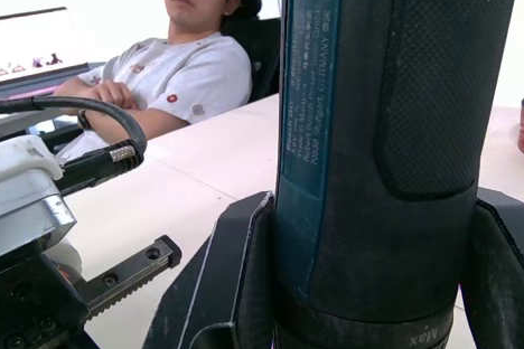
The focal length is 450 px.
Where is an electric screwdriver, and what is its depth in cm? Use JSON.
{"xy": [398, 7], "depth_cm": 5.8}
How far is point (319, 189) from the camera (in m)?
0.069
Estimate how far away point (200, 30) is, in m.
1.027
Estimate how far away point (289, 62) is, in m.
0.069
